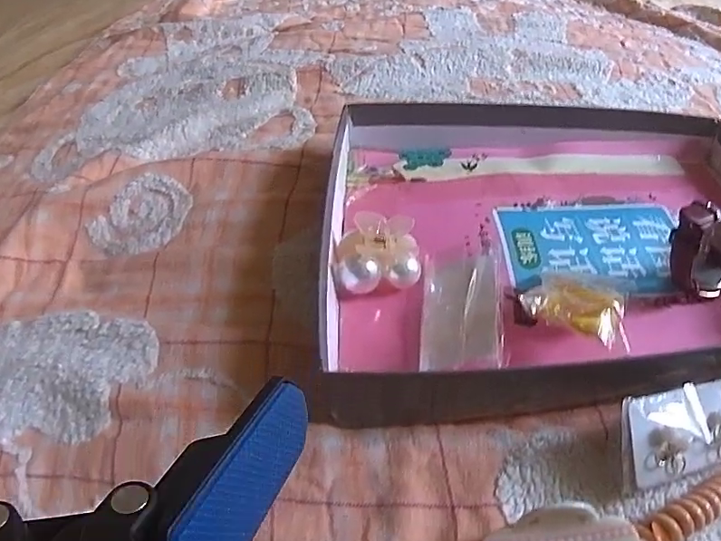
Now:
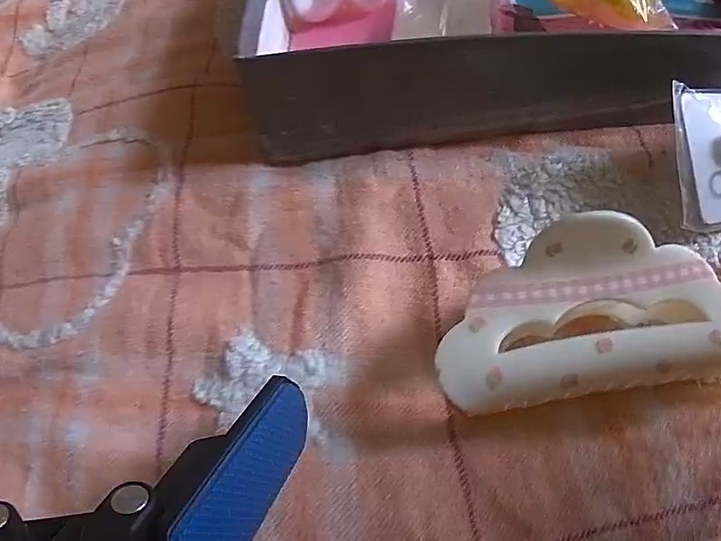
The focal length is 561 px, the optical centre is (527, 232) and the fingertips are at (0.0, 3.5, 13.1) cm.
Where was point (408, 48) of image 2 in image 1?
[439, 375]
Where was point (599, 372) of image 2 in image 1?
out of view
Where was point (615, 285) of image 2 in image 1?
[572, 540]
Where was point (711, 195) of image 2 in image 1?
[645, 469]
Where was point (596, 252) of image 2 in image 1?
[561, 522]
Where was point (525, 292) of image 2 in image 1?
out of view
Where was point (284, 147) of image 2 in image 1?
[348, 419]
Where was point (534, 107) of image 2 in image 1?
[526, 401]
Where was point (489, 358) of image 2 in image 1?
out of view
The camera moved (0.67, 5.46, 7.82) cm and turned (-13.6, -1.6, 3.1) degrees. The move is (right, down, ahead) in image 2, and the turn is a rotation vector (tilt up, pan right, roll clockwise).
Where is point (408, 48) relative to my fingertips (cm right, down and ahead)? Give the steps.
In image 1: (439, 375)
Lens distortion: too large to triangulate
Depth by eye ≈ 14.1 cm
Right of the camera ≈ -3.2 cm
Down from the camera ≈ -4.9 cm
From the fingertips = (right, down, depth) − fingertips = (-3.2, -4.9, 14.1) − (0.0, 3.5, 13.1) = (-3.2, -8.4, 1.0) cm
Would closing now pinch that exact spot? no
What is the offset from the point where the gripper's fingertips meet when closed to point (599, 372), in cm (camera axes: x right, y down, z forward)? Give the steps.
In image 1: out of view, so can't triangulate
Depth by eye ≈ 11.7 cm
Right of the camera = (x − centre x) × depth / focal length = (599 − 527) × 11.7 / 561 = 1.5 cm
Down from the camera = (y − centre y) × depth / focal length = (372 − 232) × 11.7 / 561 = 2.9 cm
From the fingertips = (right, down, depth) − fingertips = (1.5, 2.9, 11.7) − (0.0, 3.5, 13.1) = (1.5, -0.6, -1.4) cm
Would closing now pinch that exact spot? yes
